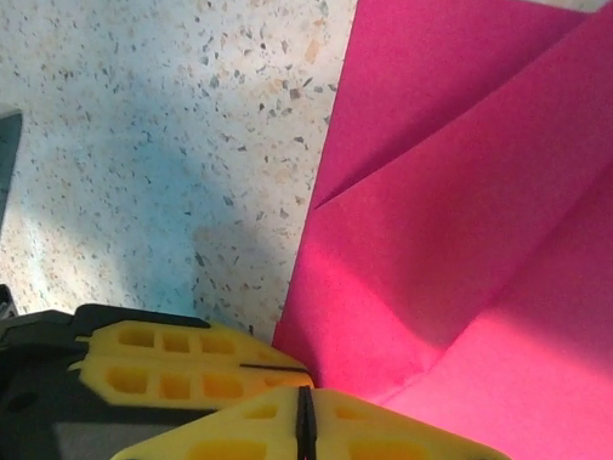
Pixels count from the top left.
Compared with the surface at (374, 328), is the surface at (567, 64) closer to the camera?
yes

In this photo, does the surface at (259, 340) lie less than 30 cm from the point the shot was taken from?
yes

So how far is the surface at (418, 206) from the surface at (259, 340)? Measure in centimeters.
6.8 cm

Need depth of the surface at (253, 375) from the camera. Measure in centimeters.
12.8 cm

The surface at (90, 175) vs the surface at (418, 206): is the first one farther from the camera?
yes

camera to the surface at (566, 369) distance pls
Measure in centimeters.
10.0 cm

